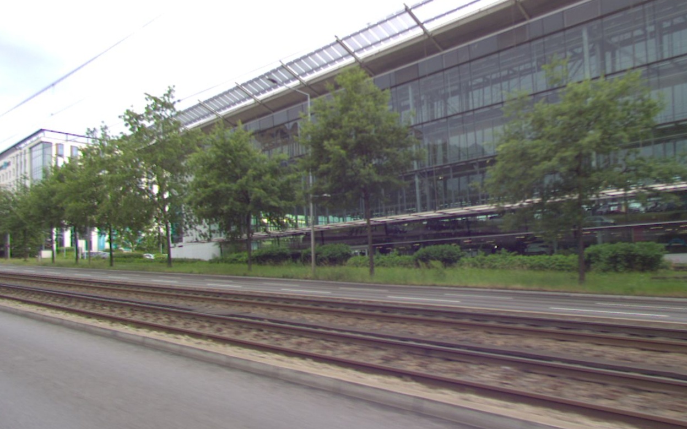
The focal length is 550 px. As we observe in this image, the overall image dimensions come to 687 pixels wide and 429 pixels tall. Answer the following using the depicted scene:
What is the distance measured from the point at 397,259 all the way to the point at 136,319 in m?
26.0

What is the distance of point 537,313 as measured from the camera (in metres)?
12.8

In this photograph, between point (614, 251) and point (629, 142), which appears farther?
point (614, 251)

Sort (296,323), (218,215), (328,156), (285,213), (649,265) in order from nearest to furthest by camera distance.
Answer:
(296,323)
(649,265)
(328,156)
(218,215)
(285,213)

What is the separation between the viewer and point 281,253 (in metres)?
47.3

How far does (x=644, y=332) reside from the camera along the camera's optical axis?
29.3ft

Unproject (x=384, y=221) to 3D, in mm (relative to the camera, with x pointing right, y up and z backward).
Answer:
(3440, -538, -45545)

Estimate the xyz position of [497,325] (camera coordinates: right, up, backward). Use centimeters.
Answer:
(270, -190, -939)

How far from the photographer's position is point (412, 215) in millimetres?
42463

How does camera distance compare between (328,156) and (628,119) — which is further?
(328,156)

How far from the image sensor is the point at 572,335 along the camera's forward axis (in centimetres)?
838

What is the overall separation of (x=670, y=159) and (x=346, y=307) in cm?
1550

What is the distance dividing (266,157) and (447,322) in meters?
27.9

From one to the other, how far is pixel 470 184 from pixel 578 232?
4.80 metres

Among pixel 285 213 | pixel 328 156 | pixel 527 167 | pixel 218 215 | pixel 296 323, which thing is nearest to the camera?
pixel 296 323

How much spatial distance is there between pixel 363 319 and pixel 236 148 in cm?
2818

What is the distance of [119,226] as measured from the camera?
2020 inches

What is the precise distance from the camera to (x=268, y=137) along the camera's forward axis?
209ft

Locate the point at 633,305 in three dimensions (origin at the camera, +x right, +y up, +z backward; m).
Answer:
(8.78, -2.68, -15.85)

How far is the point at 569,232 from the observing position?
21255 mm

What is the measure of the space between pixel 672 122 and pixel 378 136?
17.7 m

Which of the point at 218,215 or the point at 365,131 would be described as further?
the point at 218,215

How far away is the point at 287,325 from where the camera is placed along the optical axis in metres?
11.5
